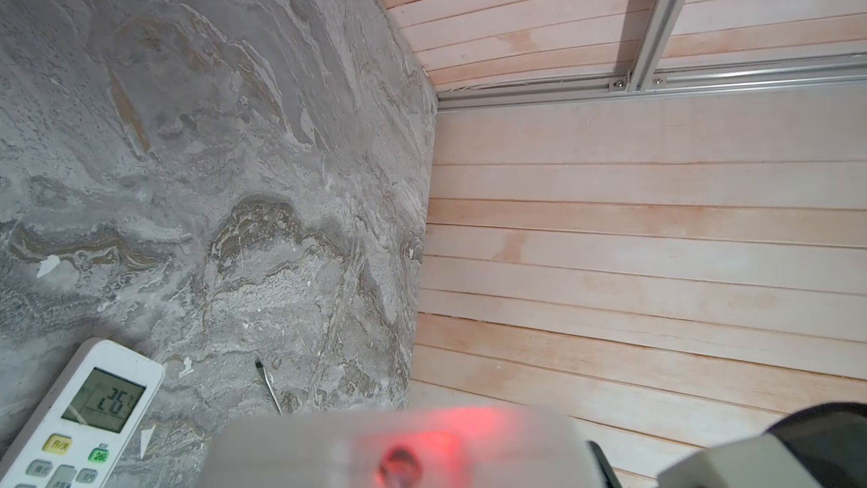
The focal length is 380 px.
Operator: Between saying the display is on the photo's right and saying it is on the photo's left, which is accurate, the first or the second?
A: the first
B: the second
Robot: B
Operator: Which side of centre, right or left, is the only one the display is present in?
A: left
B: right
Robot: A
